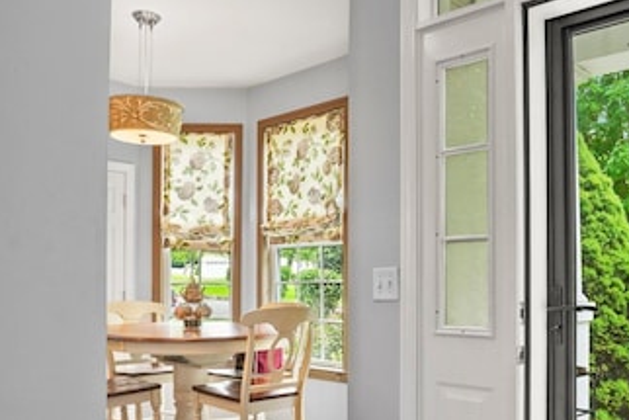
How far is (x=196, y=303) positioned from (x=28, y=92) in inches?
92.0

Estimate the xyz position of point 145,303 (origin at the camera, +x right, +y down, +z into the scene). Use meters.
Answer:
(-1.16, 0.68, 4.71)

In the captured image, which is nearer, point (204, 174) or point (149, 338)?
point (149, 338)

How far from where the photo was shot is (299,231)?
478 centimetres

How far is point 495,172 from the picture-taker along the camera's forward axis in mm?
2043

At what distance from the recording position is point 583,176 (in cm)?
279

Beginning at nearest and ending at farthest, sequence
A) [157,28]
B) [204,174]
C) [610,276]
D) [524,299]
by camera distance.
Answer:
[524,299], [610,276], [157,28], [204,174]

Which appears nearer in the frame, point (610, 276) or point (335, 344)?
point (610, 276)

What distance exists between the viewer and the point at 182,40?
4485mm

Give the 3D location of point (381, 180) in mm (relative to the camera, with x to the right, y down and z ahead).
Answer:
(255, -103, 2402)

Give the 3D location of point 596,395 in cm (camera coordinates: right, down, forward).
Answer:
(128, 84, 272)

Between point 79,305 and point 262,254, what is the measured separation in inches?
135

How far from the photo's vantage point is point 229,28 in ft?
14.0

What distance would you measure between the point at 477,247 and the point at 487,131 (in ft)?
1.24

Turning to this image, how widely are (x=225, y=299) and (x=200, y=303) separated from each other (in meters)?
1.39

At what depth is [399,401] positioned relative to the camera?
2.22 meters

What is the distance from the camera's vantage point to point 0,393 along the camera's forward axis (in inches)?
61.2

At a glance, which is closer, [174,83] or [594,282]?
[594,282]

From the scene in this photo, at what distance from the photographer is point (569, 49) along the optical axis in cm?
211

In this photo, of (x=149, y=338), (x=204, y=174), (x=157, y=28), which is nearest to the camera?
(x=149, y=338)

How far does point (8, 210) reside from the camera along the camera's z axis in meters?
1.61

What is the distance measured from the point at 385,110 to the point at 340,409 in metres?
2.61

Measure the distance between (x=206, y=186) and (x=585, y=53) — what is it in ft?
11.7
